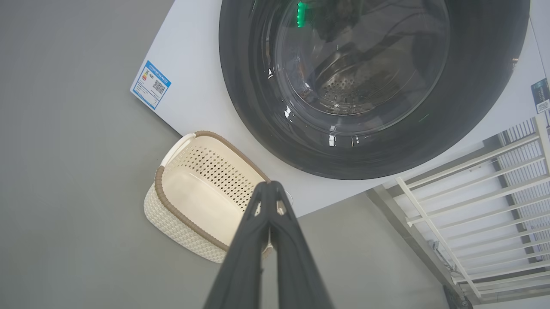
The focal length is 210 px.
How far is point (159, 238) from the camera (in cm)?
40.8
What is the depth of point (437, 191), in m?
1.469
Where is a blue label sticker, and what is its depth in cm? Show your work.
Location: (151, 85)
Edge pixels: (139, 77), (164, 93)
Apparent size = sqrt((164 - 139)^2 + (93 - 77)^2) = 30 px
True size: about 6.5 cm
Depth = focal length * true size / apparent size = 210 * 6.5 / 30 = 45.5 cm
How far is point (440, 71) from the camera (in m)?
0.330
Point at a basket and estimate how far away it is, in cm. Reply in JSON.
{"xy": [207, 177], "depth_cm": 54.9}
